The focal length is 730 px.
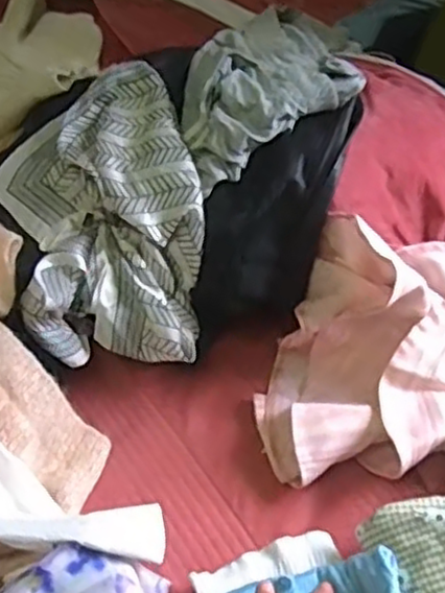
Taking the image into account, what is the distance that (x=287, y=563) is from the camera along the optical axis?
27.21 inches

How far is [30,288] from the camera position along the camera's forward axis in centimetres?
78.9

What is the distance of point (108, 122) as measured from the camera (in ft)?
2.780

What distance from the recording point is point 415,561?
2.159 ft

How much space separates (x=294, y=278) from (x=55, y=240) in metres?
0.269

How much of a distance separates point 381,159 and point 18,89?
472 mm

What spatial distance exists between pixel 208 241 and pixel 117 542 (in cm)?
33.3

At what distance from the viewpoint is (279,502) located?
754mm

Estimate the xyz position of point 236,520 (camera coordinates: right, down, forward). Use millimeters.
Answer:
(11, 222, 743)

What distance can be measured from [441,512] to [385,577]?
78 millimetres

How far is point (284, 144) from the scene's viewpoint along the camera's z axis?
0.811 m

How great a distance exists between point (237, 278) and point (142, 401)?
176 mm

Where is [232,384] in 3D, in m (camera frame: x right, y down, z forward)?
(0.008, 0.098, 0.835)

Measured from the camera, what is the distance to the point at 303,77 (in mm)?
803

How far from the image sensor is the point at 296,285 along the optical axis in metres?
0.824

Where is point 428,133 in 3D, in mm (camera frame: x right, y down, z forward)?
(239, -195, 885)

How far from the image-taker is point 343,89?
80.4 cm
